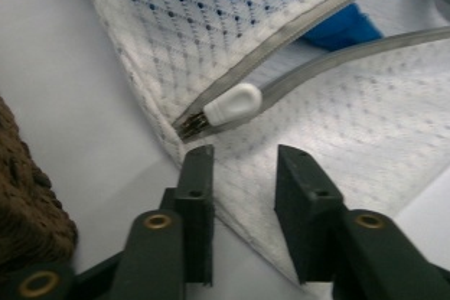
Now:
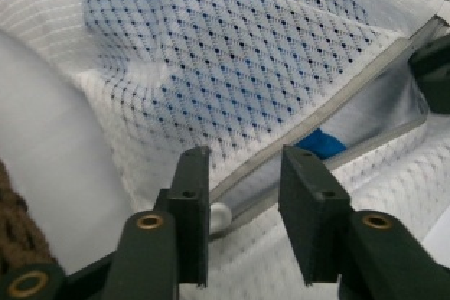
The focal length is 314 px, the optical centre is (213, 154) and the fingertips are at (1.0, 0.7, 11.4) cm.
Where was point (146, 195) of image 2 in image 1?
[152, 74]
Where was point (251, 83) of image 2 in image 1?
out of view
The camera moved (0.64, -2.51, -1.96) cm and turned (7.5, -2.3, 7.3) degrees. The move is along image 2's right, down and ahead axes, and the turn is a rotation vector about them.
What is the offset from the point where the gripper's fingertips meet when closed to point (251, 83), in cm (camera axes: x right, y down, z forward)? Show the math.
In image 1: out of view, so can't triangulate
Depth ≈ 13.1 cm
Right of the camera = (x - centre x) * depth / focal length = (251 - 213) * 13.1 / 314 = 1.6 cm
Down from the camera = (y - centre y) * depth / focal length = (83 - 154) * 13.1 / 314 = -3.0 cm
From the fingertips = (right, down, depth) - fingertips = (1.6, -3.0, 13.1) - (1.0, 0.7, 11.4) = (0.6, -3.7, 1.7) cm
Would the fingertips close on that exact spot? no
